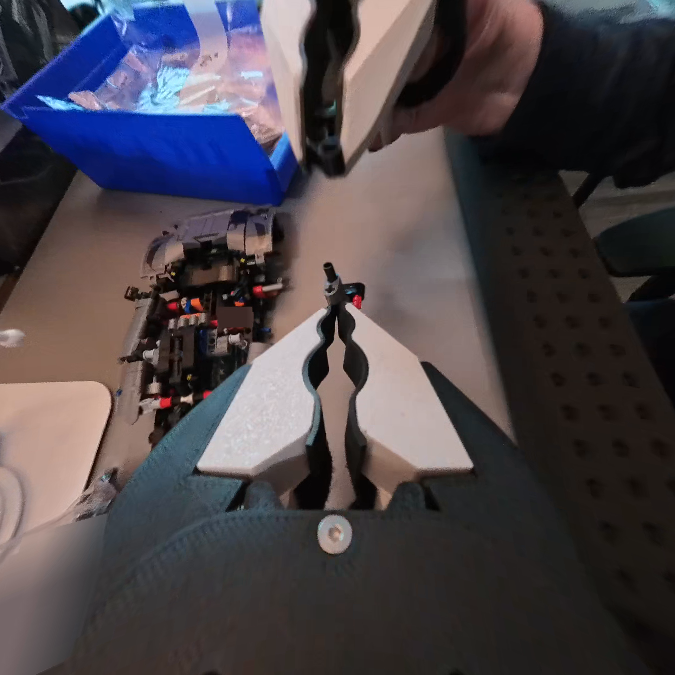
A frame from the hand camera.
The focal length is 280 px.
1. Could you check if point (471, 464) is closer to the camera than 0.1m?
yes
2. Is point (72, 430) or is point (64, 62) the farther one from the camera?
point (64, 62)
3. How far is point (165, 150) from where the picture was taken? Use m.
0.287m
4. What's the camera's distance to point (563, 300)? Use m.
0.217m
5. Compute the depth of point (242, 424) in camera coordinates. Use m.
0.074m
